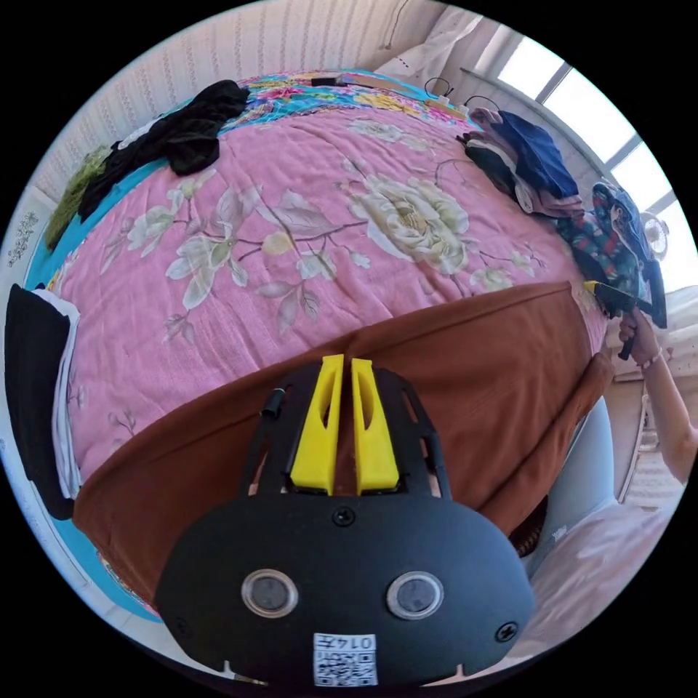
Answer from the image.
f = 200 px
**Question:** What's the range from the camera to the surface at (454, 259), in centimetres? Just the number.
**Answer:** 20.7

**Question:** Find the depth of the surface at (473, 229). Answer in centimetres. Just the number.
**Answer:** 22.2

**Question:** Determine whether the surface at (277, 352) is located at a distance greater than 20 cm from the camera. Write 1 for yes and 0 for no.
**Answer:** 0

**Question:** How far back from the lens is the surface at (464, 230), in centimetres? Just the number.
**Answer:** 21.8

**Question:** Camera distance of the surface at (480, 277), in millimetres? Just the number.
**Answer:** 209

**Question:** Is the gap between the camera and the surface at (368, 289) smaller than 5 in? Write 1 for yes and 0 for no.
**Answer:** 0

